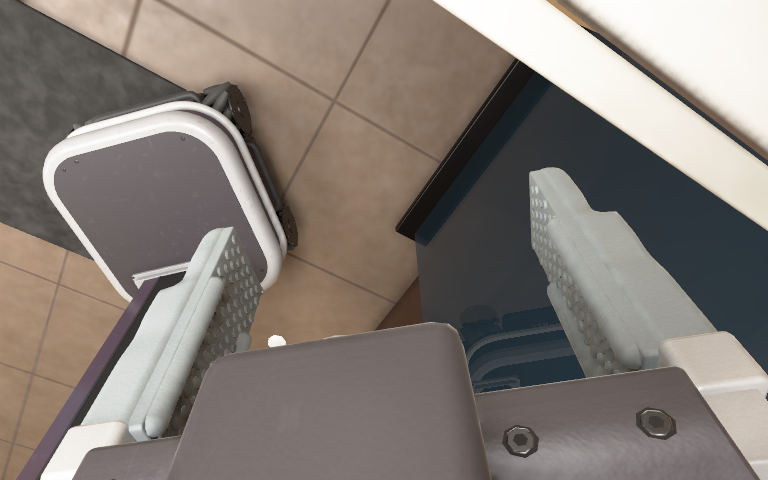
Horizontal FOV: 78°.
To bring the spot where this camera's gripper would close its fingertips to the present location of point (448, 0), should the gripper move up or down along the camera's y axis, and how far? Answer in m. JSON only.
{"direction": "up", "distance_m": 0.100}

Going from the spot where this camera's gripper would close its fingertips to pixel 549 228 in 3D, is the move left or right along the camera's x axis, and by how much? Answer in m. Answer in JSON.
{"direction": "right", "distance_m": 0.042}

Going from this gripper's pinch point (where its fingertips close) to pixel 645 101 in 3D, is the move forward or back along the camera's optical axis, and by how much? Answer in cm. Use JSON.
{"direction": "forward", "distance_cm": 6.6}

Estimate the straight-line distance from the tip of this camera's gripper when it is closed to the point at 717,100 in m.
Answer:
0.186

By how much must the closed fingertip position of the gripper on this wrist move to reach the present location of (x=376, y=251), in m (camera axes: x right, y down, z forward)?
(-0.022, 0.034, 1.177)

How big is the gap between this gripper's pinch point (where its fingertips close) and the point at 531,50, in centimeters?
11.9

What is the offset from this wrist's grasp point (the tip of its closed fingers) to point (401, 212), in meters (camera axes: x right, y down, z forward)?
(0.046, -0.072, 1.109)

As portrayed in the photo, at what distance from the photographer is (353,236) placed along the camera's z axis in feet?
4.293

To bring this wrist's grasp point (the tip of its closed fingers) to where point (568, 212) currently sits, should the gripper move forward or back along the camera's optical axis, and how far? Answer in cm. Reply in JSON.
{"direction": "back", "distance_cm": 3.5}

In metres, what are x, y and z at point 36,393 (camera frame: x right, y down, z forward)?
(-1.220, 0.539, 1.664)

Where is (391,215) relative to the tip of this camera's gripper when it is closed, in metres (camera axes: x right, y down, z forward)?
(0.020, -0.064, 1.114)

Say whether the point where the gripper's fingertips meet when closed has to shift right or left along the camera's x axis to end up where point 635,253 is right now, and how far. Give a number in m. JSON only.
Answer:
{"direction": "right", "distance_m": 0.055}

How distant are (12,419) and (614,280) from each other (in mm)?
2263

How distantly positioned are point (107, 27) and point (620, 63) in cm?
113.6

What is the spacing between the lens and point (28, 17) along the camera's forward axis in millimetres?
1002

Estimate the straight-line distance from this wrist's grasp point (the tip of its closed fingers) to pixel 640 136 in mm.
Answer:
155

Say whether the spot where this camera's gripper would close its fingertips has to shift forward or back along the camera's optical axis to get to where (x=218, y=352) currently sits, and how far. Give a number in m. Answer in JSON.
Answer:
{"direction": "back", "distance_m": 0.029}

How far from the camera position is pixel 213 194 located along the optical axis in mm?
963

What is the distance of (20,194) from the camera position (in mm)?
1228

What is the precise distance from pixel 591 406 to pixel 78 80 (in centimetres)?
129.5
